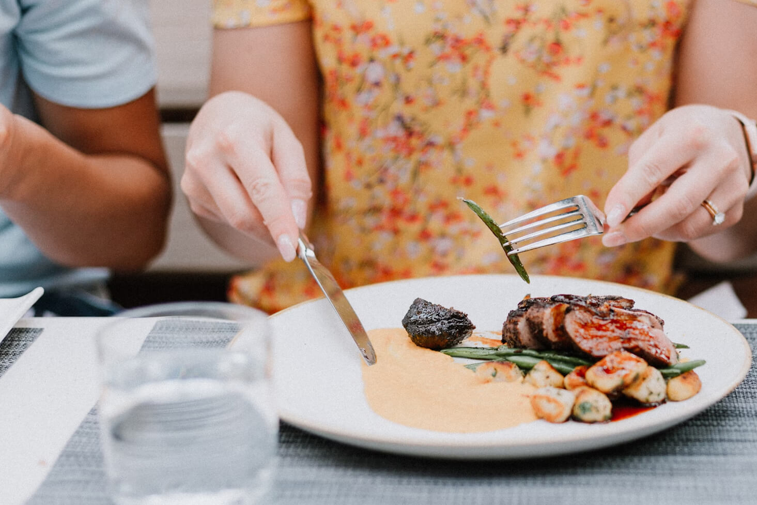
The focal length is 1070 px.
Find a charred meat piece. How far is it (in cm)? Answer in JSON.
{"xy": [588, 326], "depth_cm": 59.3}
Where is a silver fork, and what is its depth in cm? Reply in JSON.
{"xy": [554, 224], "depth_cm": 68.8}
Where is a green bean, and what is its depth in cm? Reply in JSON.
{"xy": [514, 353], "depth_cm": 62.5}
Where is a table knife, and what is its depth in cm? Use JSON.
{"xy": [335, 297], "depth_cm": 64.5}
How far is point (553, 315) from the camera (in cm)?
60.0
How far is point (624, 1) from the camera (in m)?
0.89
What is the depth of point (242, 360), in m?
0.48
